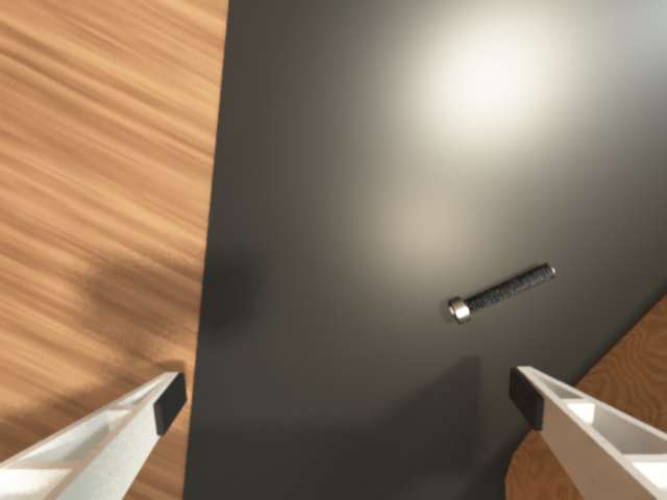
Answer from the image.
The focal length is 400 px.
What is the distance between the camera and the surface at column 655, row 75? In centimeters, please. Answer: 12.8
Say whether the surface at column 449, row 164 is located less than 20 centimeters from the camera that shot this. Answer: yes
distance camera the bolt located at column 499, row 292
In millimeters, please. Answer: 134
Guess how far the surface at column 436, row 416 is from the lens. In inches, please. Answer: 5.9
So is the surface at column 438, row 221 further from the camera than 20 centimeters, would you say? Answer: no
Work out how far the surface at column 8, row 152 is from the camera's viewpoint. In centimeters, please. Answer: 13.9
